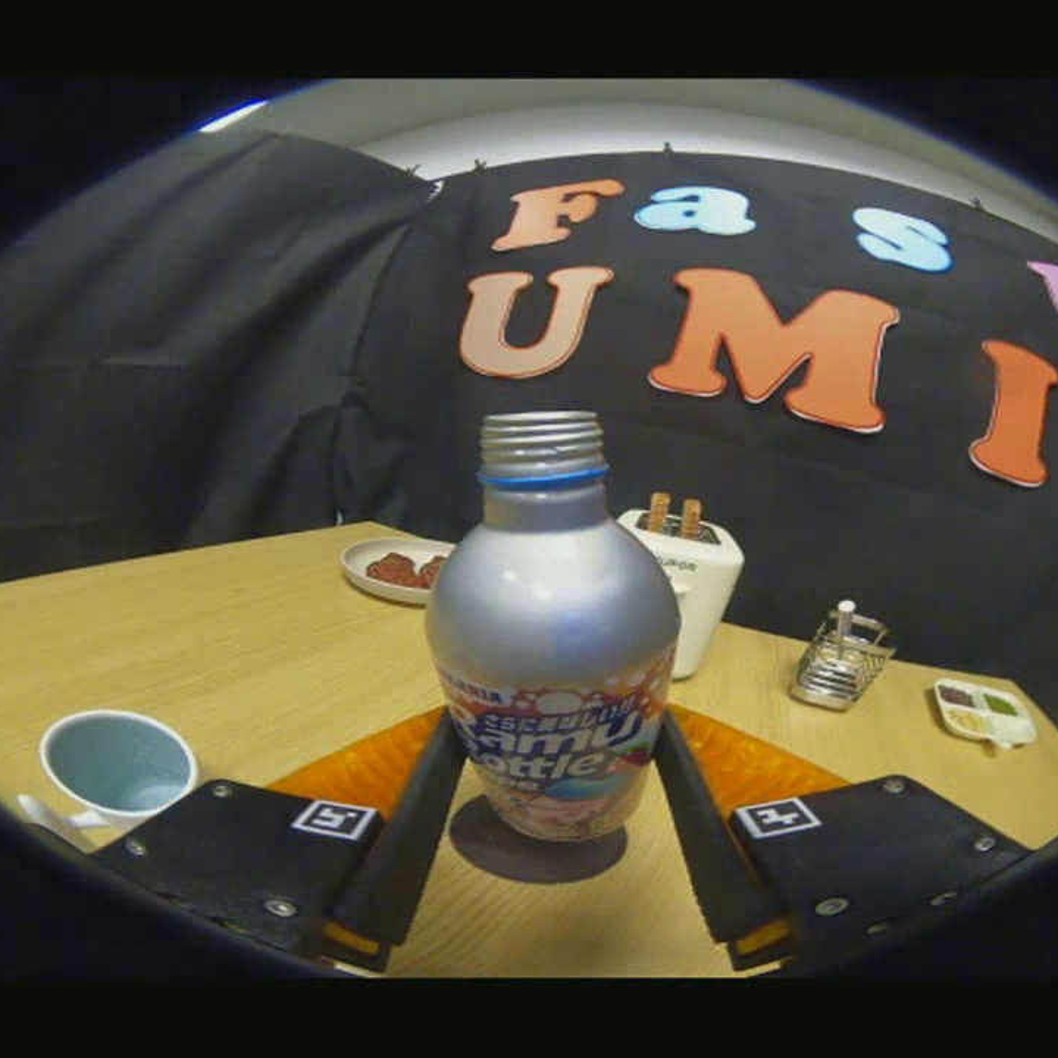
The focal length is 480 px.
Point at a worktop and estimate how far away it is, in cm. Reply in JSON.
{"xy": [225, 634], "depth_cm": 34.8}
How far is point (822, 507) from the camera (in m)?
0.653
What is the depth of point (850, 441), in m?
0.610
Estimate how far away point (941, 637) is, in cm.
57.9
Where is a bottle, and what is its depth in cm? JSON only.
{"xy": [551, 645], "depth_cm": 9.7}
